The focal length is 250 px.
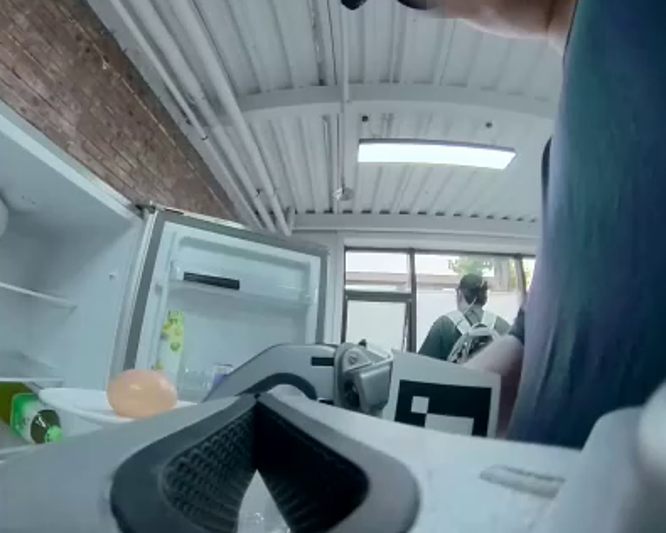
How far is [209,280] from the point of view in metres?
0.488

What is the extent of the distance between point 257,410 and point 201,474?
0.036 m

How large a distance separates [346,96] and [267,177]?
37.52 inches

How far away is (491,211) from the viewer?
342.6 centimetres

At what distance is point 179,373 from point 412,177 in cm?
287.7

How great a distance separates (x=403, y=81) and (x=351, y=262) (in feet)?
7.638

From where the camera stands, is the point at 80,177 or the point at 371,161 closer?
the point at 80,177

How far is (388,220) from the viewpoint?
343.0 cm

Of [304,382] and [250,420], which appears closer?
[250,420]

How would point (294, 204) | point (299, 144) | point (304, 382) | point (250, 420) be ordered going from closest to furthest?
point (250, 420), point (304, 382), point (299, 144), point (294, 204)

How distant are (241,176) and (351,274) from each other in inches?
80.43

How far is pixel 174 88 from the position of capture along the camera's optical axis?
112.4 cm

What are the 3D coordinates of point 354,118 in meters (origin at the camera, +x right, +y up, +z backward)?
(0.220, 1.186, -1.950)

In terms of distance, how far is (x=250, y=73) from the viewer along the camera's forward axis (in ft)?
4.895

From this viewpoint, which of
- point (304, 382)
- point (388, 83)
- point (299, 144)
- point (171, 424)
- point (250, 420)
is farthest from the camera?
point (299, 144)

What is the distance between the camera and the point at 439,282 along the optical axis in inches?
145.66

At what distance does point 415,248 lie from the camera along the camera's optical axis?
3.780m

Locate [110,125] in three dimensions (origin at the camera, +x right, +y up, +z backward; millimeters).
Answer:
(-1062, 742, -865)

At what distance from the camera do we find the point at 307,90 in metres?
1.636

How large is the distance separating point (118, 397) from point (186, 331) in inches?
14.03

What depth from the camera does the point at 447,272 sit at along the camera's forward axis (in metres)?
3.750

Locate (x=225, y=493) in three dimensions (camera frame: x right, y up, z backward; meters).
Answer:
(-0.036, -0.088, -0.072)

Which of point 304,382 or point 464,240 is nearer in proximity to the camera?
point 304,382
